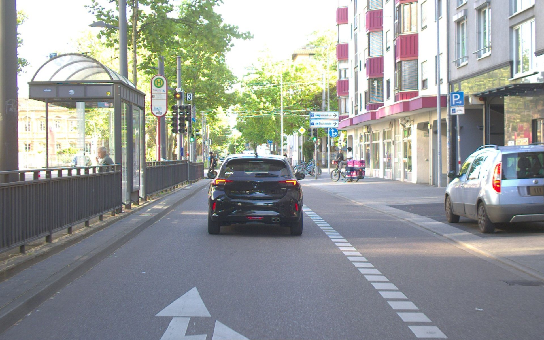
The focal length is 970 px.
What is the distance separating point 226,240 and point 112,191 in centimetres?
258

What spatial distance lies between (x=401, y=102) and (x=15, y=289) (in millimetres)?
38559

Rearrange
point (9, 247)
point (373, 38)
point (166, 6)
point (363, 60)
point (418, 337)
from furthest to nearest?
point (363, 60)
point (373, 38)
point (166, 6)
point (9, 247)
point (418, 337)

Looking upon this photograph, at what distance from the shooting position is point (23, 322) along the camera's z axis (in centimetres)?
838

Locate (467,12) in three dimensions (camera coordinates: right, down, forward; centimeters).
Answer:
(767, -595, 3764)

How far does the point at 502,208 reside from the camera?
17370 mm

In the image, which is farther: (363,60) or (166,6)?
(363,60)

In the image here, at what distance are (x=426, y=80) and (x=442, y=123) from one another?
12.4 ft

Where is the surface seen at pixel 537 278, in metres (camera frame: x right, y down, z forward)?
(3.28, 1.36, 11.91)

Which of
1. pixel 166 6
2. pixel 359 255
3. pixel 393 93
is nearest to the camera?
pixel 359 255

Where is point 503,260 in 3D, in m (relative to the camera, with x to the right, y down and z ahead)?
(3.31, 1.32, 13.79)

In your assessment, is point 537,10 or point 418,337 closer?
point 418,337

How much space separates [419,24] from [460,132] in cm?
1095

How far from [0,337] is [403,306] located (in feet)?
13.0

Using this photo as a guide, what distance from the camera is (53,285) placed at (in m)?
9.74

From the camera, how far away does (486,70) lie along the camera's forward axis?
1389 inches

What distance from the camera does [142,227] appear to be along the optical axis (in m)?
16.8

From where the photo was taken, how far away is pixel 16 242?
1069cm

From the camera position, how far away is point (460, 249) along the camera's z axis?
15.0 metres

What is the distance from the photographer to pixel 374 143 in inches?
2607

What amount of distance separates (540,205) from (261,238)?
5.04 m

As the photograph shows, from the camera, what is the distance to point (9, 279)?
32.3ft

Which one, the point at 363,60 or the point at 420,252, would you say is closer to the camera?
the point at 420,252
